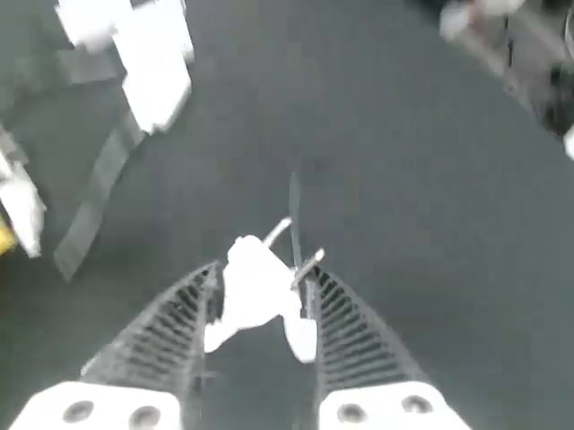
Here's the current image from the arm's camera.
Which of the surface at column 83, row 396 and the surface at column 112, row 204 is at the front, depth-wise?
The surface at column 83, row 396
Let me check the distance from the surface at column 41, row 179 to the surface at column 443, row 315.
34.2 cm
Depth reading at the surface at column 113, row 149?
32.3 cm
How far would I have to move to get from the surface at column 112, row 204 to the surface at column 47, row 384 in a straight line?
13.5 cm
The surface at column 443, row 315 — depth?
35.0 cm
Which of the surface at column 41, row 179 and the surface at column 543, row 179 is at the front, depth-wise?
The surface at column 41, row 179
